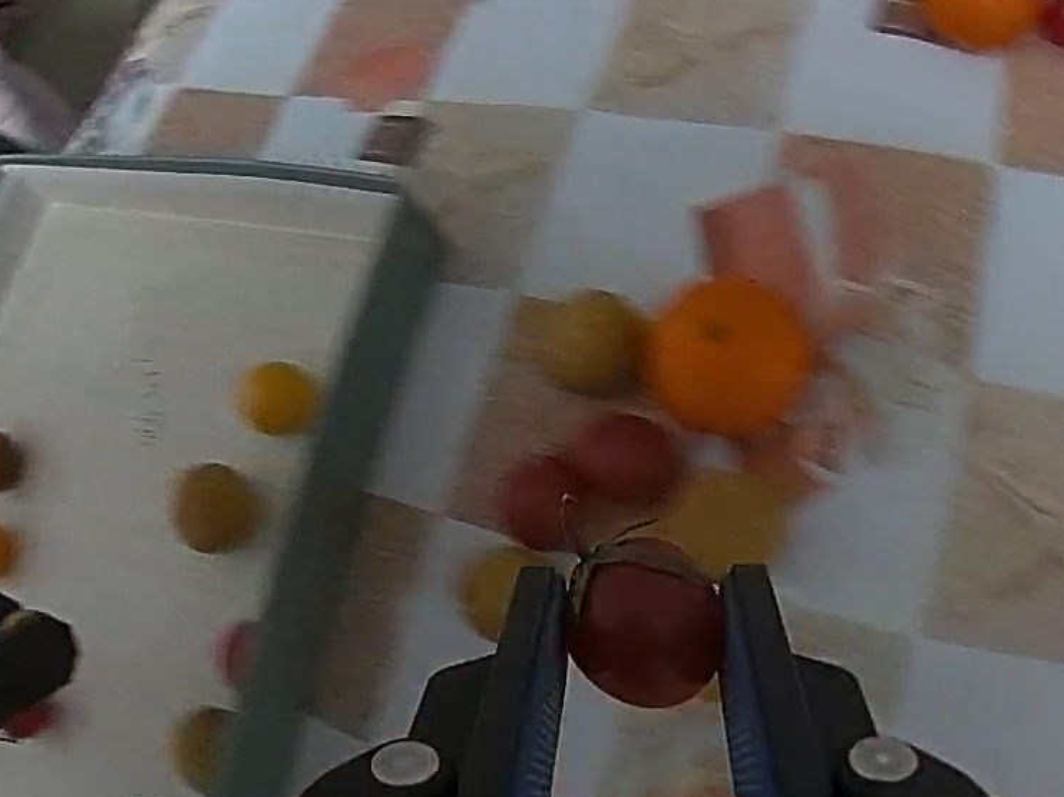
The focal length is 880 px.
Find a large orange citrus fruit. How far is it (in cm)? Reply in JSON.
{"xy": [726, 356], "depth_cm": 20.0}
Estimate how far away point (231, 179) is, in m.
0.256
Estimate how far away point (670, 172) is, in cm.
25.6
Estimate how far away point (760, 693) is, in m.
0.087
